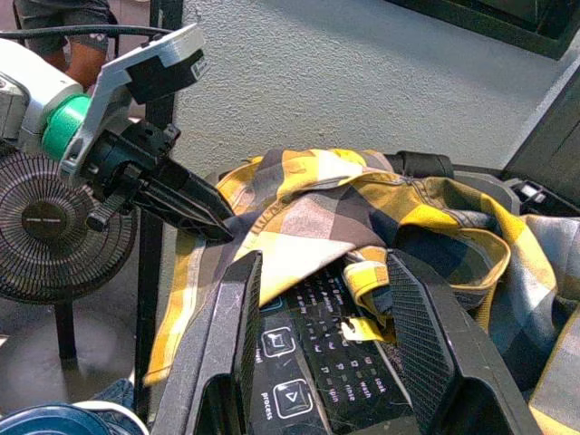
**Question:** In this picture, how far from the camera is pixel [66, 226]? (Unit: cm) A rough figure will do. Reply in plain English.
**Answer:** Measured from the camera, pixel [66, 226] is 63 centimeters away.

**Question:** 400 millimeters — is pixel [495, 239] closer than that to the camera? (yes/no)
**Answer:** Yes

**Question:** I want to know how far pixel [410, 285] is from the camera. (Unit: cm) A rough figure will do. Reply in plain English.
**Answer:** Pixel [410, 285] sits 9 centimeters from the camera.

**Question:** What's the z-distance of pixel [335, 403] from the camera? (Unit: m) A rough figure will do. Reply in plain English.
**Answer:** Pixel [335, 403] has a depth from the camera of 0.17 meters.

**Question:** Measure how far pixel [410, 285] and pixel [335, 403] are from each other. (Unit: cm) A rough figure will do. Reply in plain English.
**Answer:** Straight-line distance, pixel [410, 285] to pixel [335, 403]: 11 centimeters.

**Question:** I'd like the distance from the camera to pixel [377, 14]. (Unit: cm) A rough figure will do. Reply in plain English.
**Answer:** The distance from the camera to pixel [377, 14] is 46 centimeters.

